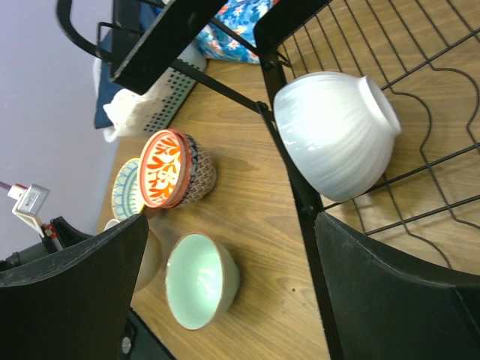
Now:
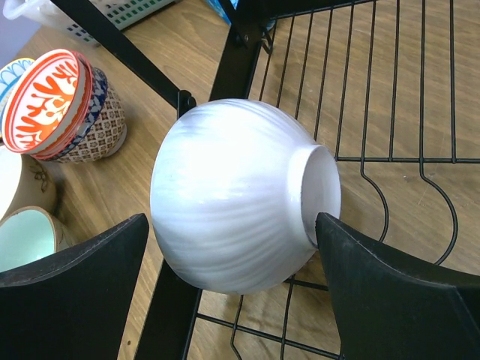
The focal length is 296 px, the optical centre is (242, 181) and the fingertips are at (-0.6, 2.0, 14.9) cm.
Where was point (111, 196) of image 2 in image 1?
[227, 212]
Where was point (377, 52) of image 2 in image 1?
[357, 15]
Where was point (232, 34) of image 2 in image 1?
[262, 63]
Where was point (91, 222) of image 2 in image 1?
[222, 237]
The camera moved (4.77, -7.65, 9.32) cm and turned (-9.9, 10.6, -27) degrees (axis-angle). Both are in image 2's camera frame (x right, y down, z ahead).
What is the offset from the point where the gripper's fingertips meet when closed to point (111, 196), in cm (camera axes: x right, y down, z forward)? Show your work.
In image 1: (227, 212)
Lens distortion: small
With the camera's turn undone = (227, 212) rotated by (9.9, -10.6, 27) degrees = (172, 139)
Disparity in x = 172 − 111 = 61 px
Pixels from centre = 172 − 242 = -70 px
Depth = (focal length × move right − pixels from centre × move ahead) / disparity = (296 × 4.77 − (-70) × 9.32) / 61 = (1411.92 − (-652.4)) / 61 = 2064.32 / 61 = 33.8 cm
Right of the camera = (x − centre x) × depth / focal length = (111 − 242) × 33.8 / 296 = -15.0 cm
Down from the camera = (y − centre y) × depth / focal length = (196 − 181) × 33.8 / 296 = 1.7 cm
From the fingertips = (right, down, depth) − fingertips = (-15.0, 1.7, 33.8) − (-0.6, 2.0, 14.9) = (-14.4, -0.3, 18.9) cm
Between the fingers? no
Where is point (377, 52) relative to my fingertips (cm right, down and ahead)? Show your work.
In image 1: (357, 15)
Lens distortion: small
With the camera's turn undone = (357, 15) rotated by (9.9, -10.6, 27) degrees = (382, 21)
Disparity in y = 21 − 52 = -31 px
Pixels from centre = 21 − 181 = -160 px
Depth = (focal length × move down − pixels from centre × move ahead) / disparity = (296 × (-7.65) − (-160) × 9.32) / (-31) = (-2264.4 − (-1491.2)) / (-31) = -773.2 / (-31) = 24.9 cm
Right of the camera ≈ 11.5 cm
Down from the camera ≈ -11.0 cm
From the fingertips = (right, down, depth) − fingertips = (11.5, -11.0, 24.9) − (-0.6, 2.0, 14.9) = (12.1, -13.0, 10.0) cm
Between the fingers? no
